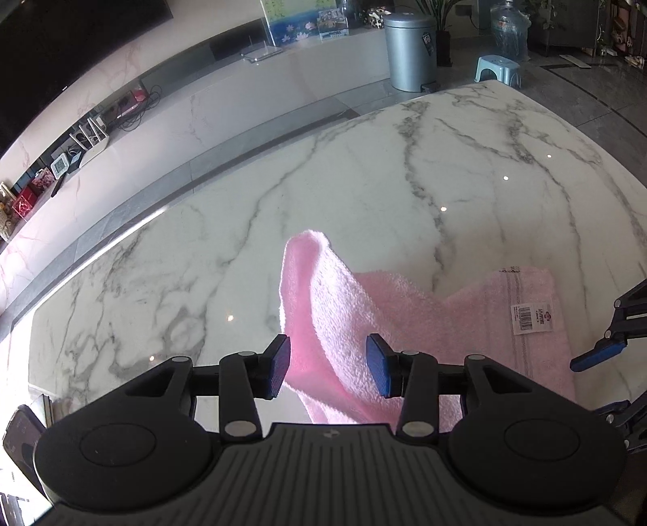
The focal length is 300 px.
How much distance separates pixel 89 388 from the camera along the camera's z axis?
293mm

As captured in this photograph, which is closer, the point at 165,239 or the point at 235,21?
the point at 165,239

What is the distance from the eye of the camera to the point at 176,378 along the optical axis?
0.256 ft

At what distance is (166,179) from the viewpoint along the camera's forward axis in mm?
1254

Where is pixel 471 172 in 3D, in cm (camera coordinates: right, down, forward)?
(19.3, -13.1, 36.2)

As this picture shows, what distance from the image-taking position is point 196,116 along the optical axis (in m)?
1.147

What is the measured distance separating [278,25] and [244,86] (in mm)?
408

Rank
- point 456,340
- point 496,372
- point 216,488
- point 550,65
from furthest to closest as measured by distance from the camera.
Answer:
point 550,65 > point 456,340 > point 496,372 > point 216,488

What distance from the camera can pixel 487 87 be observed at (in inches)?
19.29

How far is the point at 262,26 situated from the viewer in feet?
3.767

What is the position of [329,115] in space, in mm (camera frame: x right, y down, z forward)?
(1, -702, 1253)

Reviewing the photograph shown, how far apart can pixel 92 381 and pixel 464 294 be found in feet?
1.550

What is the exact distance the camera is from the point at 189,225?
41.1cm

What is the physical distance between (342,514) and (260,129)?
1.483 meters

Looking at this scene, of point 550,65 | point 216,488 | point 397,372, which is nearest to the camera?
point 216,488

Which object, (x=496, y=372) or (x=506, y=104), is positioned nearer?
(x=496, y=372)

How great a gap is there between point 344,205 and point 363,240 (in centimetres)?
6.1

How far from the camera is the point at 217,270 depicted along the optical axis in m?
0.353

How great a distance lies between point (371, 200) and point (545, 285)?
0.227 m

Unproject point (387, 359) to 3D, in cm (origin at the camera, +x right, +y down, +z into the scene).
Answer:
(2.1, 3.3, 10.6)

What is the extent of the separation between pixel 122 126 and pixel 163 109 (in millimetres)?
285

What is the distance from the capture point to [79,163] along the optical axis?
1036 mm

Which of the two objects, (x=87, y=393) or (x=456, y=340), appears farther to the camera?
(x=87, y=393)
